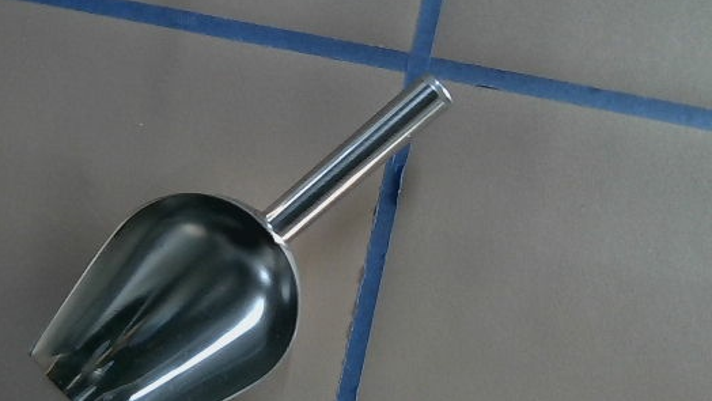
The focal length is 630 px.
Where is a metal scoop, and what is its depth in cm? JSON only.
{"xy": [182, 316], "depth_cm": 30.1}
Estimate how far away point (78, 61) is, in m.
0.33
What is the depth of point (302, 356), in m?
0.33
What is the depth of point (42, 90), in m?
0.33
